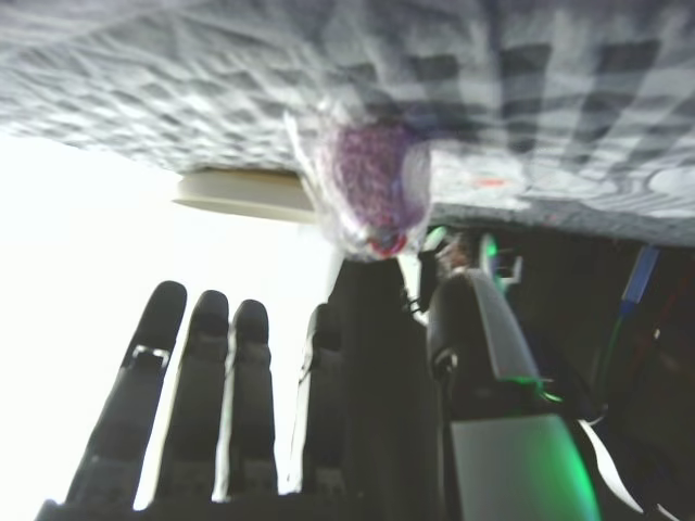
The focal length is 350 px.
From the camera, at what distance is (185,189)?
27.0 centimetres

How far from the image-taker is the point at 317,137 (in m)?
0.122

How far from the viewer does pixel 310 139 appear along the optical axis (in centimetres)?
12.3

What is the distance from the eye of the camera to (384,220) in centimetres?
12.6
